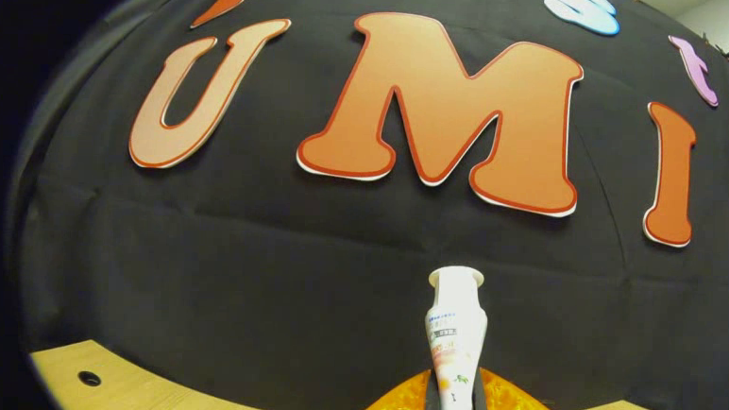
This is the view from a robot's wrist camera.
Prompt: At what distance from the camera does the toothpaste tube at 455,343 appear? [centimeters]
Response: 11.3 cm

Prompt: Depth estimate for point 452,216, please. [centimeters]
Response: 37.4 cm

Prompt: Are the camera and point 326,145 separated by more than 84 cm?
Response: no

